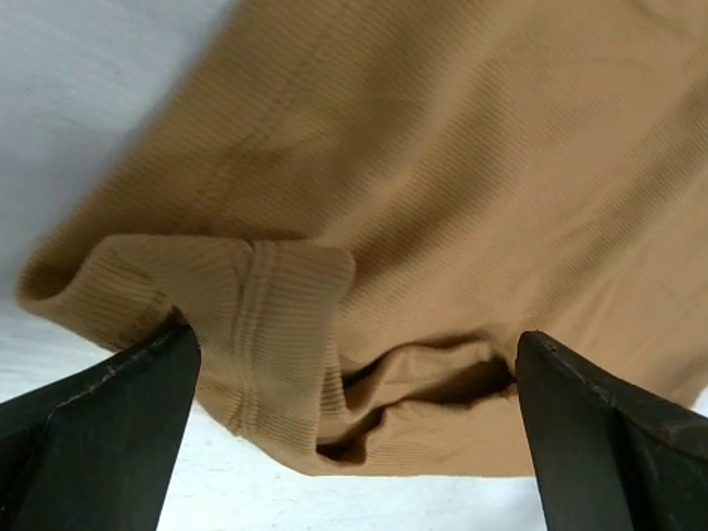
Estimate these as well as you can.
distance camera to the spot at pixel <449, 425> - 26.4 cm
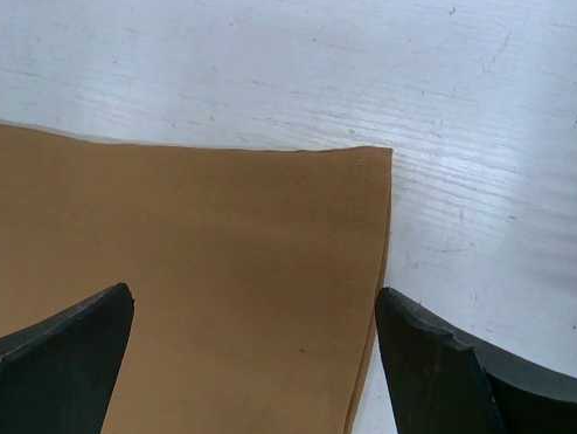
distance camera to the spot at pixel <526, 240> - 25.2 cm
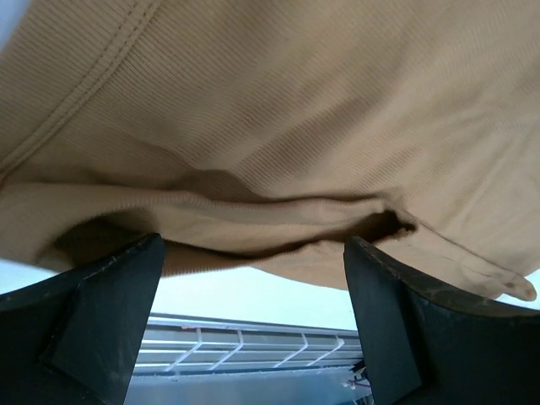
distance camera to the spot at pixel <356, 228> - 21.2 cm
